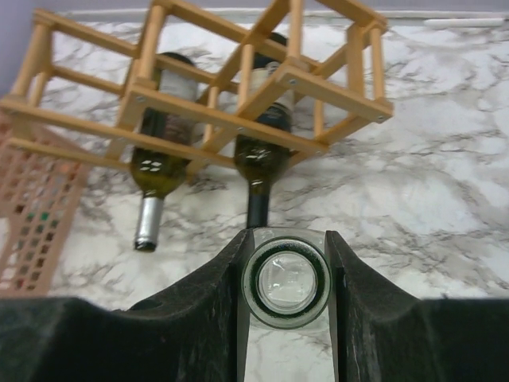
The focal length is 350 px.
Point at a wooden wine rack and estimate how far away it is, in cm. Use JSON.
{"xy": [301, 75], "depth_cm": 29.5}
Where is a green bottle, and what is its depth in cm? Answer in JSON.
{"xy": [259, 157], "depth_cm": 43.0}
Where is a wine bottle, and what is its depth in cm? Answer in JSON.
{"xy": [156, 167], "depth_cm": 45.7}
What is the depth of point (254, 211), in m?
0.42
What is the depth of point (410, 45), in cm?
56.1
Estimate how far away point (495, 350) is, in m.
0.03
